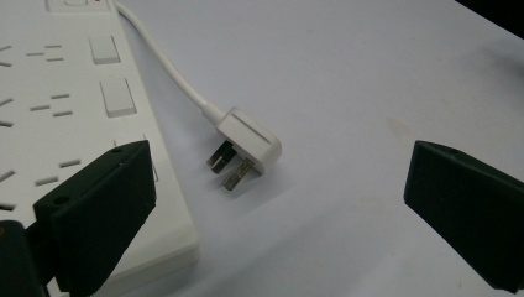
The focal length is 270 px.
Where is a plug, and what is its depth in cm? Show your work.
Pixel: (251, 142)
Edge pixels: (210, 168), (263, 127)
Apparent size = sqrt((263 - 210)^2 + (168 - 127)^2) = 67 px
True size ≈ 3.7 cm
Distance = focal length * true size / apparent size = 270 * 3.7 / 67 = 14.9 cm
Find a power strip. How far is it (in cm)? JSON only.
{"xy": [76, 108], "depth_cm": 13.7}
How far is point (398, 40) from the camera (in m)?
0.331
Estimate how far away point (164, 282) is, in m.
0.121
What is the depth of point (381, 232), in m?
0.163
